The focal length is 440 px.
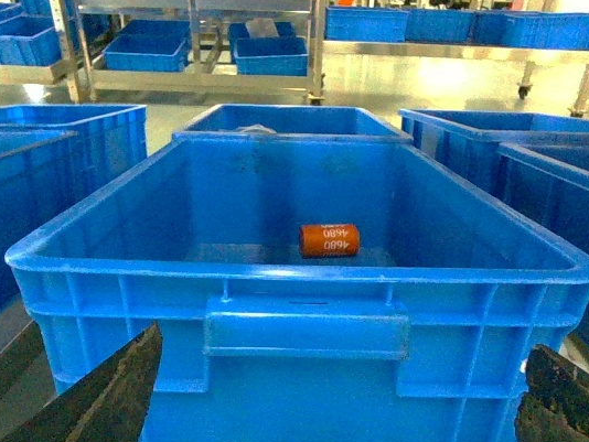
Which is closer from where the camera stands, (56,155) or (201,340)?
(201,340)

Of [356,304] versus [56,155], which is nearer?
[356,304]

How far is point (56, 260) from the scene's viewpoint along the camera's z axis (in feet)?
0.730

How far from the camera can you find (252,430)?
261 mm

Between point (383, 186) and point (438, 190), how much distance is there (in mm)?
176

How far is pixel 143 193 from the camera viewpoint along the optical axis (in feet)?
1.396

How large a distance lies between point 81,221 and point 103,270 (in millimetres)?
97

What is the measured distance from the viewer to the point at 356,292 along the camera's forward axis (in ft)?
0.730

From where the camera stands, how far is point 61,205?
602mm

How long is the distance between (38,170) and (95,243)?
29.7 cm

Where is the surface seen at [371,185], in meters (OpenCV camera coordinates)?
(0.108, -0.049, 0.636)

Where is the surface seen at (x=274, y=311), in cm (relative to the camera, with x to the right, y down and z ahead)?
(-1.0, 4.5, 21.8)

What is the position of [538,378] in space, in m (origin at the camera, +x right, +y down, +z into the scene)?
(0.054, 0.035, 0.096)

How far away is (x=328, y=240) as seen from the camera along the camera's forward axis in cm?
60.9

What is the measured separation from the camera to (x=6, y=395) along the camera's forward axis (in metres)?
0.372

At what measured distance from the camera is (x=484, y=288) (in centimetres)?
22.6

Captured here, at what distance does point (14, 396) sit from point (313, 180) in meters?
0.430

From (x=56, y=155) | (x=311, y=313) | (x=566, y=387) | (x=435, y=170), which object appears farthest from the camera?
(x=56, y=155)

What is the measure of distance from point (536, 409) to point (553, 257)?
0.201 meters

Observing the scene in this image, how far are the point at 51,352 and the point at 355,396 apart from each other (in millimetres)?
176

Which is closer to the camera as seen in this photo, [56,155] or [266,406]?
[266,406]

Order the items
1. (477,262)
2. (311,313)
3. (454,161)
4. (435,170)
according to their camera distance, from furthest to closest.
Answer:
(454,161)
(435,170)
(477,262)
(311,313)

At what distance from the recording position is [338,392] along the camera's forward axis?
25.0 cm
